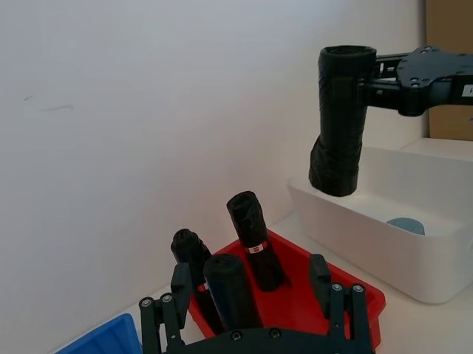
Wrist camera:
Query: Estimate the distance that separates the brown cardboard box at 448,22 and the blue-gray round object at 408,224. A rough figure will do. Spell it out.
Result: twenty-five inches
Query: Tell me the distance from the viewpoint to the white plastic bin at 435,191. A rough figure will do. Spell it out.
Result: nineteen inches
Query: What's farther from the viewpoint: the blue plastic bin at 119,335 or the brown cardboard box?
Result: the brown cardboard box
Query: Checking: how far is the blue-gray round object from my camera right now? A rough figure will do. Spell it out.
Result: fifteen inches
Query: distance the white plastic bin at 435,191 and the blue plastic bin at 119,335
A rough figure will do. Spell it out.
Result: twenty-one inches
